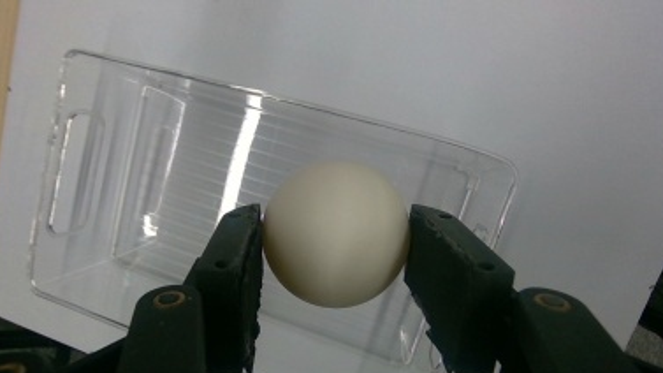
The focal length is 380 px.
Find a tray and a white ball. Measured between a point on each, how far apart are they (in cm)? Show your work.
Tray: at (88, 97), depth ~ 32.1 cm
White ball: at (336, 233), depth ~ 8.3 cm
Gap in the image plane ~ 21.4 cm
Depth gap = 32.1 - 8.3 = 23.8 cm
Distance = sqrt(gap in the image plane**2 + depth gap**2) = sqrt(21.4**2 + 23.8**2) = 32.0 cm
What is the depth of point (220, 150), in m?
0.295
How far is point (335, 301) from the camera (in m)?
0.088
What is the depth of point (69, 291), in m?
0.346
